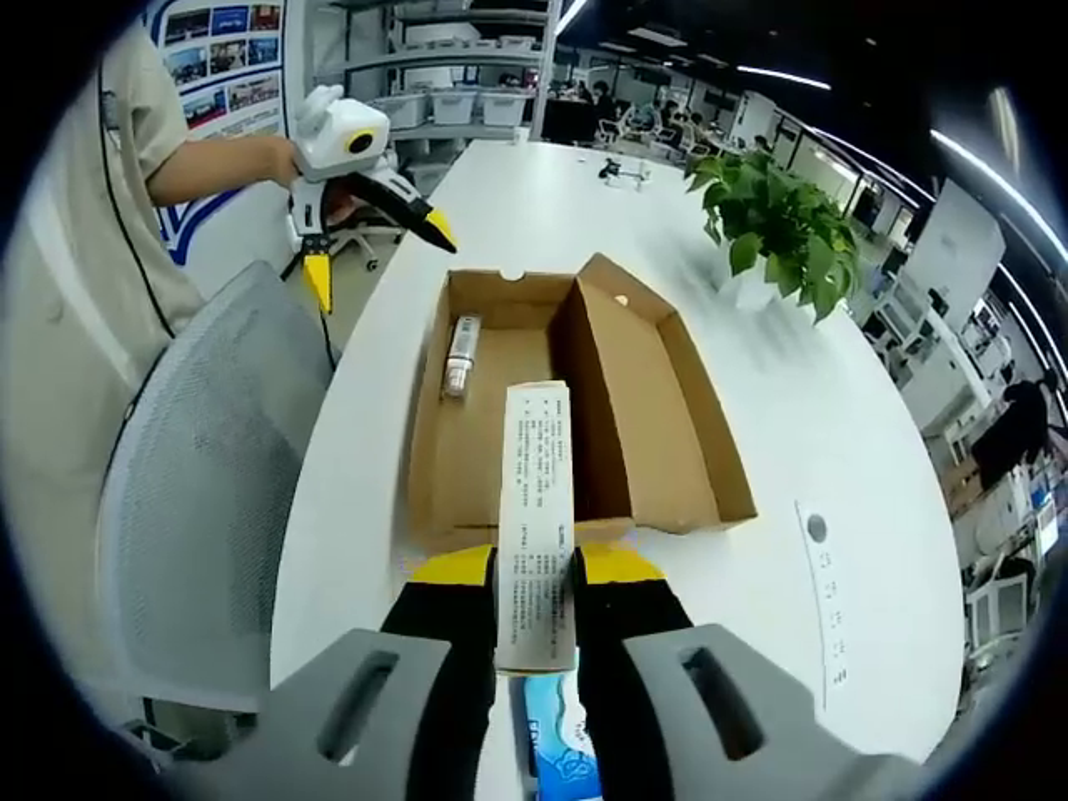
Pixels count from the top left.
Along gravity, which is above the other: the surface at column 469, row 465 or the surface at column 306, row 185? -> The surface at column 306, row 185 is higher.
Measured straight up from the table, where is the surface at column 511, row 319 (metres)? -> Its height is 0.021 m.
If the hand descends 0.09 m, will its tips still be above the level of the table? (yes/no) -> Yes.
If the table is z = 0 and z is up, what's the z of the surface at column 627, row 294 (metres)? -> It's 0.066 m up.
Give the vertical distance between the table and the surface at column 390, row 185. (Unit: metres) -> Its height is 0.202 m.
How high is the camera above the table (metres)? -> The camera is at 0.308 m.
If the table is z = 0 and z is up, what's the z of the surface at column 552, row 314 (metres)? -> Its height is 0.030 m.
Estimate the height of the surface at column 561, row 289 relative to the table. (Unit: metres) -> It's 0.070 m up.
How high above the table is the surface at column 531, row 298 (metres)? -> Its height is 0.055 m.
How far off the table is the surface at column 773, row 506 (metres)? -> It's 0.000 m up.
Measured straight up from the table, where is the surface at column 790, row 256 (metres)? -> It's 0.161 m up.
